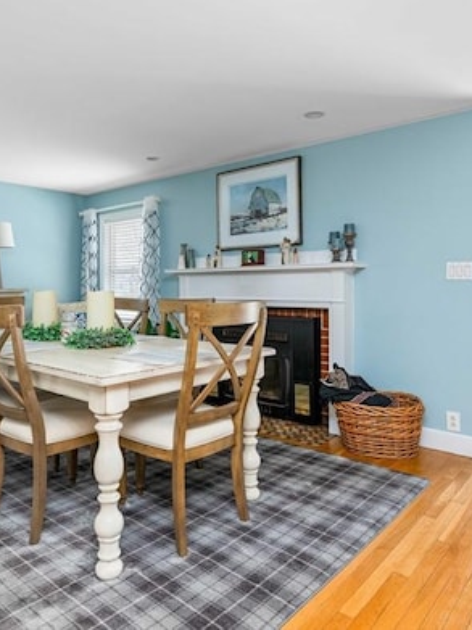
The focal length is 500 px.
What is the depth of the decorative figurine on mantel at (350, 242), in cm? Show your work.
Opposite edges: (349, 222), (349, 262)
True span ≈ 28.3 cm
Span in pixels = 262 - 222 = 40 px
Distance from the camera = focal length * true span / span in pixels = 500 * 28.3 / 40 = 353.8 cm
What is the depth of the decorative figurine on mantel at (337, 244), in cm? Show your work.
Opposite edges: (335, 230), (335, 262)
True span ≈ 23.3 cm
Span in pixels = 262 - 230 = 32 px
Distance from the camera = focal length * true span / span in pixels = 500 * 23.3 / 32 = 364.1 cm
